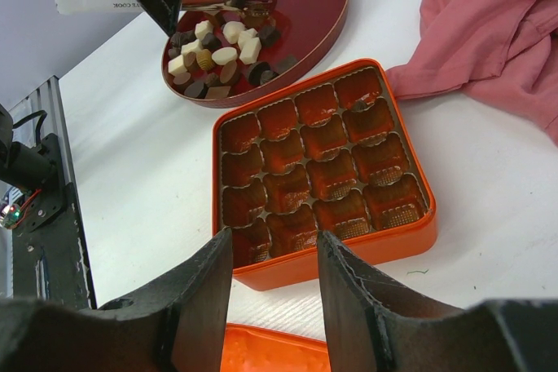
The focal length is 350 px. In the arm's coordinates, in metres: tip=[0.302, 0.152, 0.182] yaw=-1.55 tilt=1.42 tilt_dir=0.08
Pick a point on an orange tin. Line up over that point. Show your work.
Orange tin: pixel (316, 166)
Where the gripper would land: (353, 316)
Error right in the picture ≈ -0.014 m
Error up in the picture ≈ 0.132 m
Picture right, in the arm's axes = (cos(yaw), sin(yaw)) = (cos(-1.55), sin(-1.55)) = (0.021, -1.000)
Picture up, in the arm's axes = (-sin(yaw), cos(yaw)) = (1.000, 0.021)
Move = error right * picture right + error up * picture up = -0.014 * (0.021, -1.000) + 0.132 * (1.000, 0.021) = (0.132, 0.017) m
Goal = tip + move = (0.302, 0.152) + (0.132, 0.017) = (0.434, 0.169) m
Distance to move = sqrt(0.132^2 + 0.017^2) = 0.133 m
Already lined up (within 0.02 m)? 0.133 >= 0.02, so no
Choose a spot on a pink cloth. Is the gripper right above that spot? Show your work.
Pink cloth: pixel (529, 53)
Where the gripper would land: (353, 316)
Error right in the picture ≈ 0.188 m
Error up in the picture ≈ 0.209 m
Picture right, in the arm's axes = (cos(yaw), sin(yaw)) = (cos(-1.55), sin(-1.55)) = (0.021, -1.000)
Picture up, in the arm's axes = (-sin(yaw), cos(yaw)) = (1.000, 0.021)
Move = error right * picture right + error up * picture up = 0.188 * (0.021, -1.000) + 0.209 * (1.000, 0.021) = (0.213, -0.184) m
Goal = tip + move = (0.302, 0.152) + (0.213, -0.184) = (0.515, -0.032) m
Distance to move = sqrt(0.213^2 + (-0.184)^2) = 0.281 m
Lined up (within 0.02 m)? 0.281 >= 0.02, so no
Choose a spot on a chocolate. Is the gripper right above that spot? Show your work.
Chocolate: pixel (196, 90)
Where the gripper would land: (353, 316)
Error right in the picture ≈ -0.178 m
Error up in the picture ≈ 0.311 m
Picture right, in the arm's axes = (cos(yaw), sin(yaw)) = (cos(-1.55), sin(-1.55)) = (0.021, -1.000)
Picture up, in the arm's axes = (-sin(yaw), cos(yaw)) = (1.000, 0.021)
Move = error right * picture right + error up * picture up = -0.178 * (0.021, -1.000) + 0.311 * (1.000, 0.021) = (0.307, 0.185) m
Goal = tip + move = (0.302, 0.152) + (0.307, 0.185) = (0.609, 0.337) m
Distance to move = sqrt(0.307^2 + 0.185^2) = 0.358 m
Lined up (within 0.02 m)? 0.358 >= 0.02, so no
